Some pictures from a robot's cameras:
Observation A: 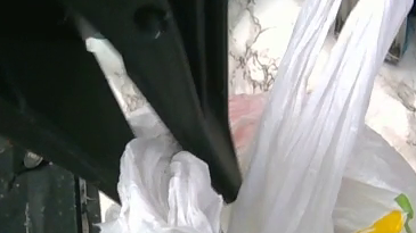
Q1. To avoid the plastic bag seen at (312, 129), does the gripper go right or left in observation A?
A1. left

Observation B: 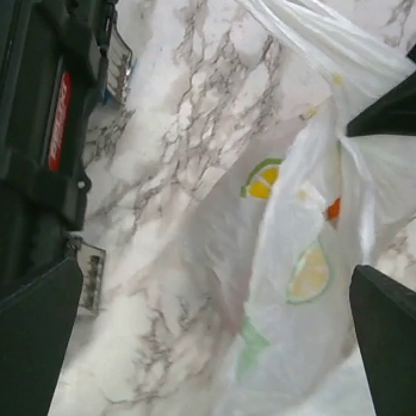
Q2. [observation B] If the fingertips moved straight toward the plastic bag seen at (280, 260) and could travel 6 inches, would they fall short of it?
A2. Yes.

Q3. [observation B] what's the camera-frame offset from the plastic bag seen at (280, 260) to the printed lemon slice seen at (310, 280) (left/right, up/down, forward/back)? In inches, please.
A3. right: 0.9 / down: 0.6 / forward: 0.3

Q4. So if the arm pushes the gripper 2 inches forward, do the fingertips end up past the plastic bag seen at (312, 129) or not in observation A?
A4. Yes.

